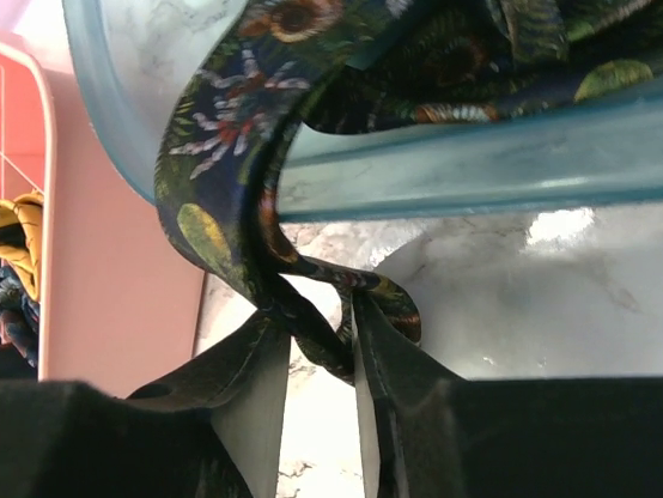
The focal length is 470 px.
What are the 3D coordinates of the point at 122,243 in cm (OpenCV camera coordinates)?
(-9.1, -0.2, 20.5)

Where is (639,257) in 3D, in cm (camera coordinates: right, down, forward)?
(8.2, 0.2, 12.2)

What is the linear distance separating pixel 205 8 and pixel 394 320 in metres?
0.18

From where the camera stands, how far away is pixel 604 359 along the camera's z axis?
5.16 inches

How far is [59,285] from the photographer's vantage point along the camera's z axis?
0.618ft

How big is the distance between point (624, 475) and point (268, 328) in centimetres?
9.0

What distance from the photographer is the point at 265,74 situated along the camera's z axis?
0.309 ft

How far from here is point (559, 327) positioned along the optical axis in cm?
13.8

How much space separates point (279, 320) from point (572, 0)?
0.338 ft

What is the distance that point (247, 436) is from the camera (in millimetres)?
80

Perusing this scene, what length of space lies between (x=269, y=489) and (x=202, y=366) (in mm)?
37

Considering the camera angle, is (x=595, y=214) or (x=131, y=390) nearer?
(x=595, y=214)

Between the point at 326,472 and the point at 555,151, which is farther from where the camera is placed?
the point at 326,472

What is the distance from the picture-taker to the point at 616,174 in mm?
122

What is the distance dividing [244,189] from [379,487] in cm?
5.5

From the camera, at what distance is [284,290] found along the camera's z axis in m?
0.11

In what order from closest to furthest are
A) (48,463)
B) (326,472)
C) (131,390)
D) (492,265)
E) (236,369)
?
(48,463) → (236,369) → (492,265) → (326,472) → (131,390)

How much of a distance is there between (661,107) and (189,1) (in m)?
0.22

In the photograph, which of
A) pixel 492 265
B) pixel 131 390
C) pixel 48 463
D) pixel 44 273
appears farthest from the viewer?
pixel 131 390

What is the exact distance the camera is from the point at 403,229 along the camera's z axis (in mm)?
171

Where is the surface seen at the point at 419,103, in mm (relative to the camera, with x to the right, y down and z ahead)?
(22, -37, 117)

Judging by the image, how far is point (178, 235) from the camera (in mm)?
107

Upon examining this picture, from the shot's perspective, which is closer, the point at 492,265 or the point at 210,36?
the point at 492,265
